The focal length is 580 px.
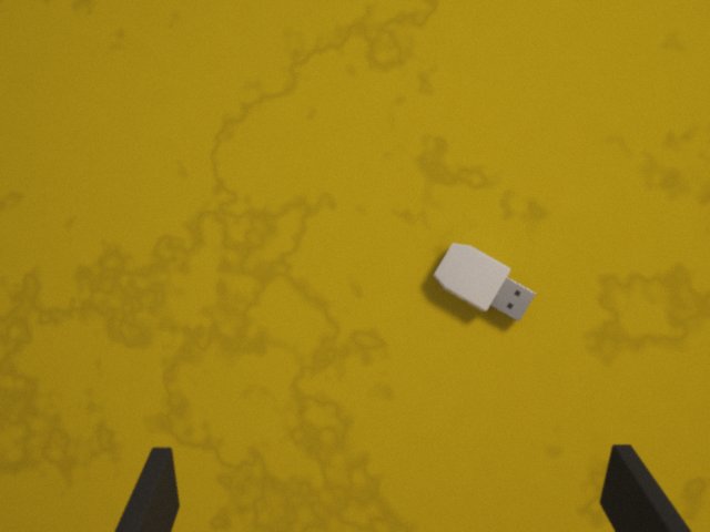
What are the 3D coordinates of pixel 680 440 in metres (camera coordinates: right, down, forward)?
(0.114, 0.061, 0.203)

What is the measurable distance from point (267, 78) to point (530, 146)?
109 millimetres

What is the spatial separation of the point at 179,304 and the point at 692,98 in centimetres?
21.1

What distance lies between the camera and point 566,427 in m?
0.208

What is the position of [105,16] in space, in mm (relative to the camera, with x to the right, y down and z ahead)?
(-108, -108, 250)

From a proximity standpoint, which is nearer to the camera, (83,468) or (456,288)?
(456,288)

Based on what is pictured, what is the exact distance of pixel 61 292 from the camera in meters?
0.241

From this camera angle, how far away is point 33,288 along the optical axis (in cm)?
24.2

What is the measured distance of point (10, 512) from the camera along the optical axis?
0.235 meters

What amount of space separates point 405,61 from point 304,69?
0.041 m

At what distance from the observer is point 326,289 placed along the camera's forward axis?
0.739ft

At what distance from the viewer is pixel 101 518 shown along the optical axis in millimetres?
229

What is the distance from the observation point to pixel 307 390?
0.730 ft

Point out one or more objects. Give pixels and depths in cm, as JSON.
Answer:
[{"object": "plug", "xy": [482, 282], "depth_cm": 20.9}]

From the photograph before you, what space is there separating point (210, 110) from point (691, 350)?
205 mm

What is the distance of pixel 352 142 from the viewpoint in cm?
22.9
